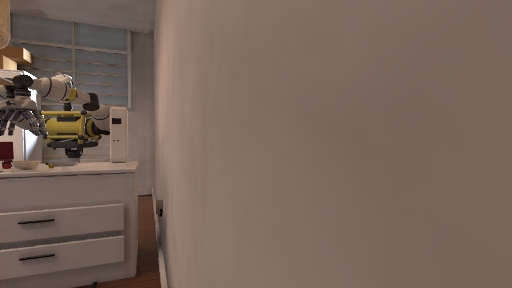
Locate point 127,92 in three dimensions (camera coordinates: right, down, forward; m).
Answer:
(-2.074, -0.831, 4.328)

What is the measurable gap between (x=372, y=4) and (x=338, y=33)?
0.102 feet

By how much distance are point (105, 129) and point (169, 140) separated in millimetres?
1353

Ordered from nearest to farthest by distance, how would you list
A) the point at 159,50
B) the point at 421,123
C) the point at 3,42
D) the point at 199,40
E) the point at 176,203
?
the point at 421,123, the point at 199,40, the point at 176,203, the point at 3,42, the point at 159,50

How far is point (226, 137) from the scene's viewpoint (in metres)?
0.452

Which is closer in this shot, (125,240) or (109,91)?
(125,240)

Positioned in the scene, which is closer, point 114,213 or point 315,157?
point 315,157

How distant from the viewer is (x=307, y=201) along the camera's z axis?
0.225 m

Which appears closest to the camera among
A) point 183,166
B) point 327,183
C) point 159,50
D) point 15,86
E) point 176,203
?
point 327,183

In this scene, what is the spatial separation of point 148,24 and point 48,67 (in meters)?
1.557

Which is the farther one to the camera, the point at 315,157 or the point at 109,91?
the point at 109,91

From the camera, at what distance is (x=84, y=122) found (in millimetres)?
2529

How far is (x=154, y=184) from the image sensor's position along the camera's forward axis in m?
4.519

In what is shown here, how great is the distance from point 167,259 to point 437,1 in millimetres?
1981

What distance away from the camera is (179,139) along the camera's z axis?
1.098m

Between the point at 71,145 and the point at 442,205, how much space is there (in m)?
3.045

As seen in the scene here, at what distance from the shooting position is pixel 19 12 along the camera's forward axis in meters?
3.693

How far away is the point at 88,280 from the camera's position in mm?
1790

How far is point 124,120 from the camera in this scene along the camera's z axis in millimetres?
2213

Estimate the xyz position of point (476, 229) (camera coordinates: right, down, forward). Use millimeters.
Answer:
(90, 35, 110)

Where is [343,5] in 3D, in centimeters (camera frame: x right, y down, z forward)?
(6.0, -9.4, 18.3)

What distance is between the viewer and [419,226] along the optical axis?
0.435ft

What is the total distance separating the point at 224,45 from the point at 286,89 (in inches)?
9.79
